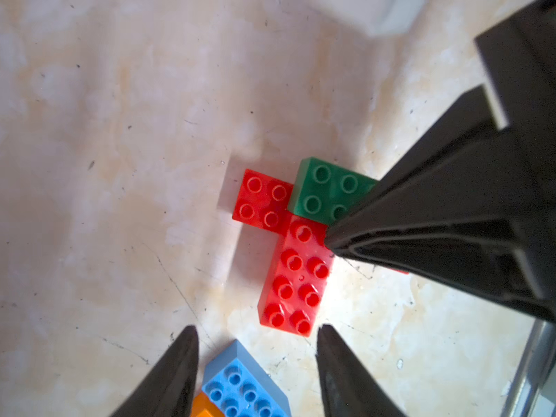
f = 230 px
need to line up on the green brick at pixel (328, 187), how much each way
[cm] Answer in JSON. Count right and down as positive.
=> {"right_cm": 4, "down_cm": -4}
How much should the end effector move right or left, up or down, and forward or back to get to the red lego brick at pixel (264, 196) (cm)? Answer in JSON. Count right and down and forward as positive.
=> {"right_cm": 1, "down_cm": -3, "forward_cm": 7}
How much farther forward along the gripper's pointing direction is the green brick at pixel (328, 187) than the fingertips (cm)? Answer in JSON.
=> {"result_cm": 6}
